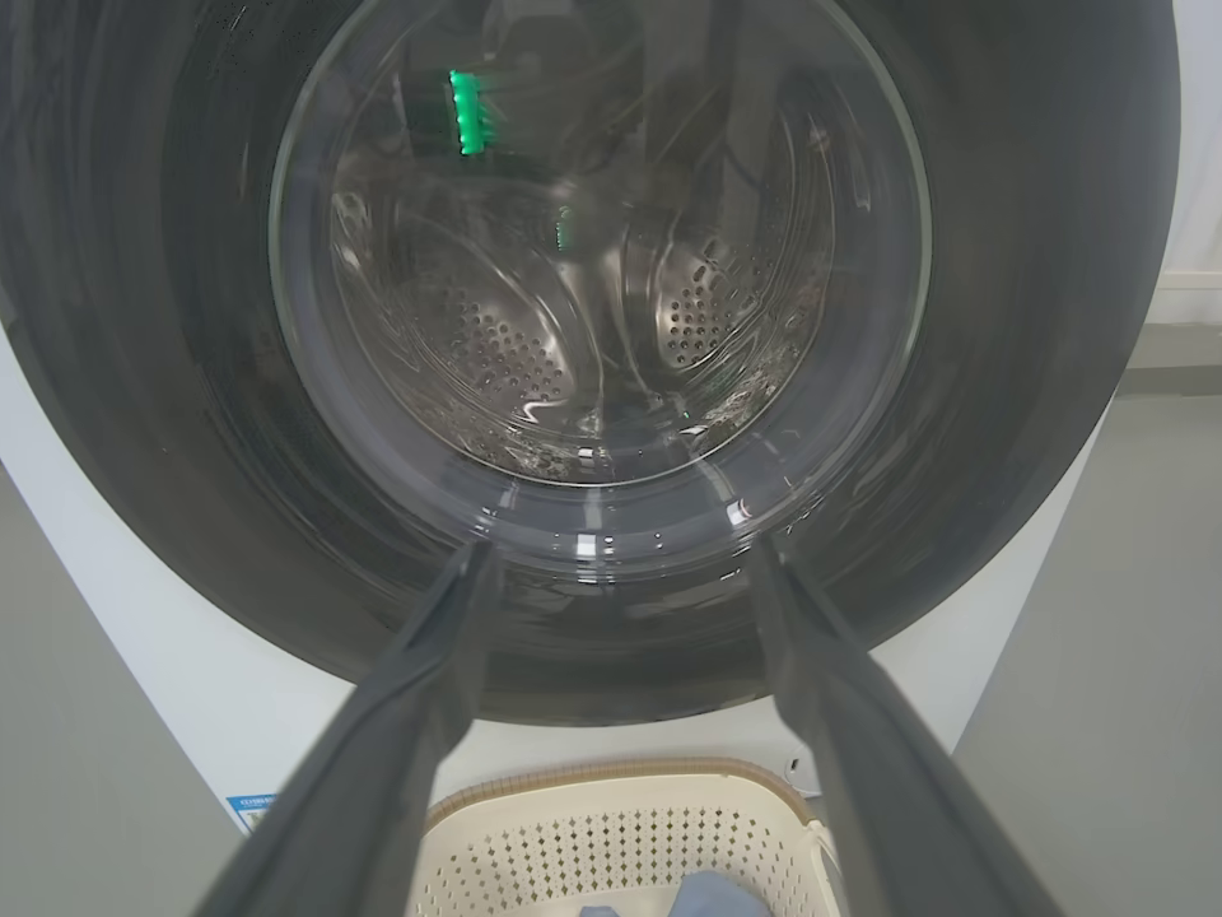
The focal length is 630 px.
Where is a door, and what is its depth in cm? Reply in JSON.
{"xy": [1038, 419], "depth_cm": 29.9}
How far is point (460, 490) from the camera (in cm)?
34.7
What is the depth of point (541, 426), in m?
0.364
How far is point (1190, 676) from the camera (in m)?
0.649
